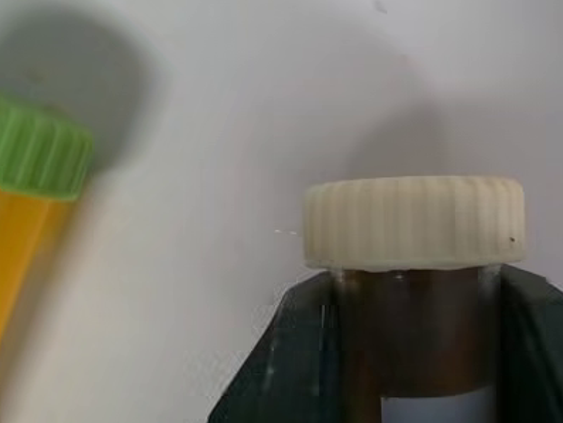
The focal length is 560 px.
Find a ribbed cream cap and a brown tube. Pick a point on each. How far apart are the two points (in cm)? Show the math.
Ribbed cream cap: at (414, 220), depth ≈ 7.6 cm
Brown tube: at (421, 366), depth ≈ 7.9 cm
Difference in the image plane ≈ 2.1 cm
Depth difference = 7.9 − 7.6 = 0.3 cm
Distance = √(difference in the image plane² + depth difference²) = √(2.1² + 0.3²) = 2.1 cm
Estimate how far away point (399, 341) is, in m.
0.080
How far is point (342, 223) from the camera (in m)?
0.080
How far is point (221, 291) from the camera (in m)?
0.109
